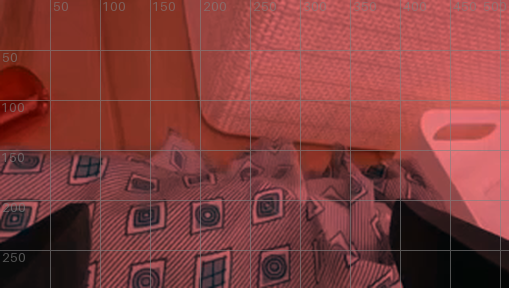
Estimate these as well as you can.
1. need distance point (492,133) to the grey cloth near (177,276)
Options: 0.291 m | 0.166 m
0.291 m
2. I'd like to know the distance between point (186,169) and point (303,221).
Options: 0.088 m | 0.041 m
0.088 m
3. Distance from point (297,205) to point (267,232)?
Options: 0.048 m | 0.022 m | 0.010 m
0.022 m
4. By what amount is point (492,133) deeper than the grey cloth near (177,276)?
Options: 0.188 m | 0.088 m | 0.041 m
0.188 m
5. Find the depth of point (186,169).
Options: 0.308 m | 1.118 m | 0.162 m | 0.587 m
0.308 m
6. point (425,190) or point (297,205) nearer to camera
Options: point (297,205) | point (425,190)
point (297,205)
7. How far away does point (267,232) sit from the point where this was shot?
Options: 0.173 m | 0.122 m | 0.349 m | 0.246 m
0.246 m
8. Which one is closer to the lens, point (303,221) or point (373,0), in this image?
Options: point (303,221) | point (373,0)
point (303,221)
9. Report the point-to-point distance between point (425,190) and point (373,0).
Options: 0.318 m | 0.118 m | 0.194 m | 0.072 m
0.118 m
